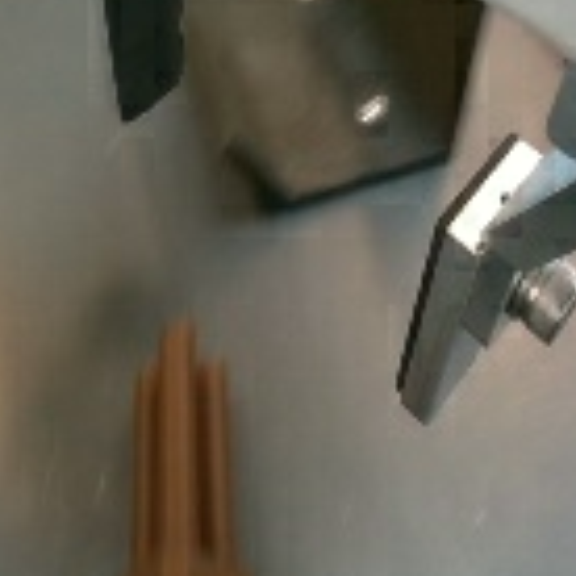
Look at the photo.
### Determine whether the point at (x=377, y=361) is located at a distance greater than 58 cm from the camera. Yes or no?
no

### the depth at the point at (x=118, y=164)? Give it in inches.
11.4 in

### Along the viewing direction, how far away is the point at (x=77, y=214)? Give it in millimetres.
274 mm

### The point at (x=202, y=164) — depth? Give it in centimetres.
29.2 cm

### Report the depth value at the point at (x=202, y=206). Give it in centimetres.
27.9 cm

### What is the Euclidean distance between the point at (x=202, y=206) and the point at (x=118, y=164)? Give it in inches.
1.7 in

